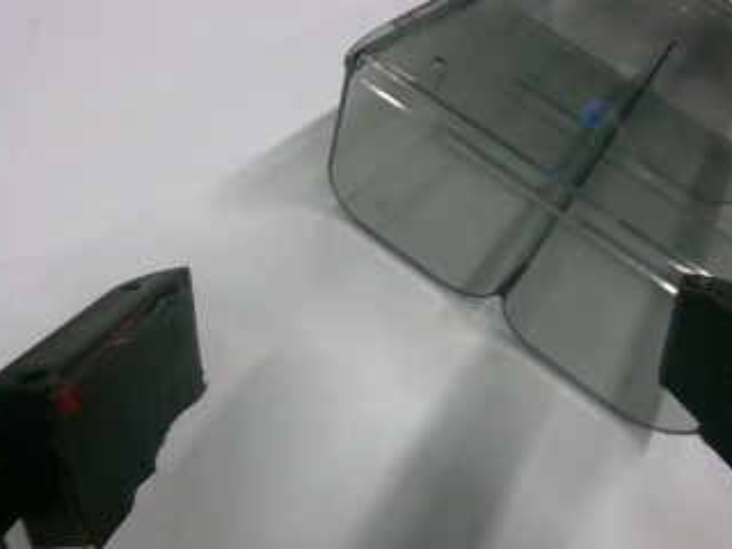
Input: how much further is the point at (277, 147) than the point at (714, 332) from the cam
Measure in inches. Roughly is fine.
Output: 3 inches
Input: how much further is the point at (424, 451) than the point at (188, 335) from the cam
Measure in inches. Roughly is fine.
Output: 1 inch
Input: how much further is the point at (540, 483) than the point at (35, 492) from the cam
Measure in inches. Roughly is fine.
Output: 2 inches
